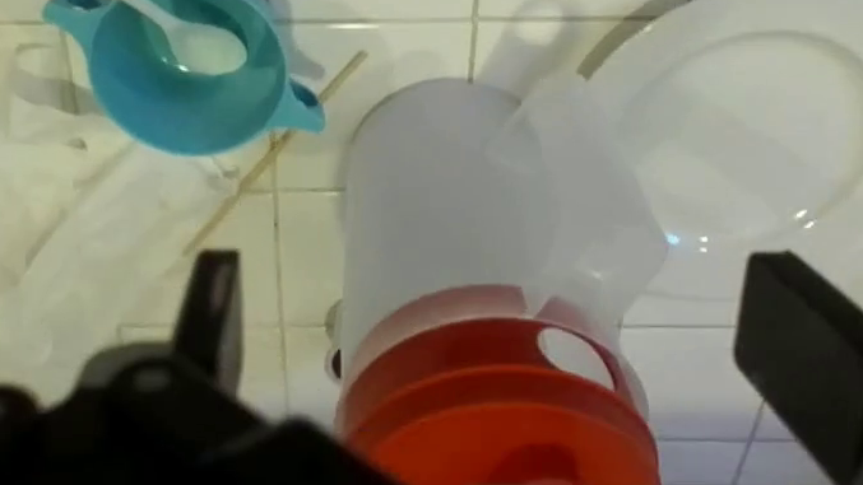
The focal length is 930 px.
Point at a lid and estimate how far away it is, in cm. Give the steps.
Pixel: (467, 416)
Opposite edges: (340, 417), (630, 401)
Size in the image = sqrt((630 - 340)**2 + (417 - 401)**2) = 290 px
Physical size ~ 10.7 cm
Depth = focal length * physical size / size in the image = 930 * 10.7 / 290 = 34.3 cm
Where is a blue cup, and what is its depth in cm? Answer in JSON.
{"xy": [184, 111], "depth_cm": 49.9}
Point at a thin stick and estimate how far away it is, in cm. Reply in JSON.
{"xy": [218, 217], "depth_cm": 58.2}
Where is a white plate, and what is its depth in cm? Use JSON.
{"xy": [779, 92], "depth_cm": 51.7}
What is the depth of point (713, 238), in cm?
56.7
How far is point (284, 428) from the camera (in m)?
0.097
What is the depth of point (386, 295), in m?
0.395
